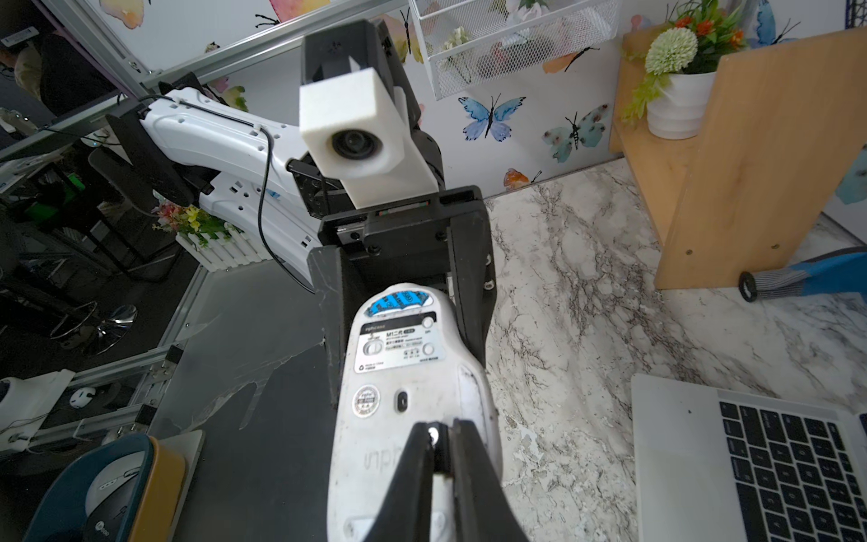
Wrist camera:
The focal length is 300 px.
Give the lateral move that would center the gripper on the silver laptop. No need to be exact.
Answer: 34cm to the right.
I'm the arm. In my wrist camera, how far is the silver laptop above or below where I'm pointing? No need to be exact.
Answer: 24cm down.
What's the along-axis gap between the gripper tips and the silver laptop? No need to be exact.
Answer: 15cm.
